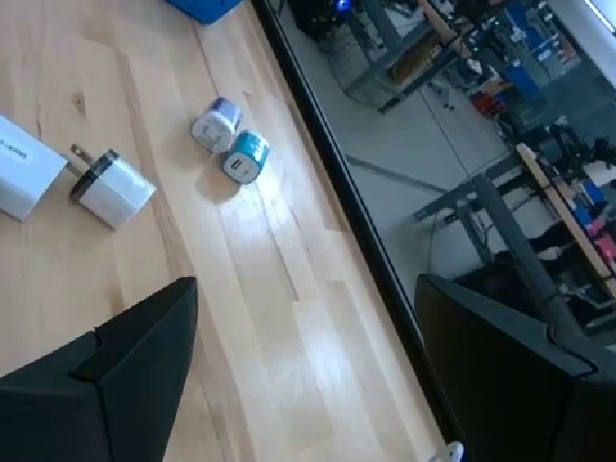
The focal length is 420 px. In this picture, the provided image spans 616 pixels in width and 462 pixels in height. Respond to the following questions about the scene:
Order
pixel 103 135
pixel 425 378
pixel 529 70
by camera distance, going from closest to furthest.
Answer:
pixel 103 135
pixel 425 378
pixel 529 70

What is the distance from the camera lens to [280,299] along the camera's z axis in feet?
1.043

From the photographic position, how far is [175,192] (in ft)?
0.958

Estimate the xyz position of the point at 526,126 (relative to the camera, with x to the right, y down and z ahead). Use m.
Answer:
(2.347, -1.125, 4.646)

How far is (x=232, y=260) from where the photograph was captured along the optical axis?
300mm

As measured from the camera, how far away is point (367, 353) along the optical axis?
365mm

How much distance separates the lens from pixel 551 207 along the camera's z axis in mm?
2823

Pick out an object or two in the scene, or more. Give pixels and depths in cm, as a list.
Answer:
- white plug (113,185): 22.0 cm

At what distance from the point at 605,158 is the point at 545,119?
6.557ft

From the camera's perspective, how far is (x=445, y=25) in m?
3.212

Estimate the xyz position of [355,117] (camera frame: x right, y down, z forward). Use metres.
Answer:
(0.355, -0.864, 3.214)

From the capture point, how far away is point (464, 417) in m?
0.089

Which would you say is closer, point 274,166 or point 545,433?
point 545,433

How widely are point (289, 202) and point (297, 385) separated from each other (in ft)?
0.557

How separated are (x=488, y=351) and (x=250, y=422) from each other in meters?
0.200

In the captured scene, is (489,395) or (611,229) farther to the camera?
(611,229)

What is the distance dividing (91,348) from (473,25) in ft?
12.709

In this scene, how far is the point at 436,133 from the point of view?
465.5 centimetres
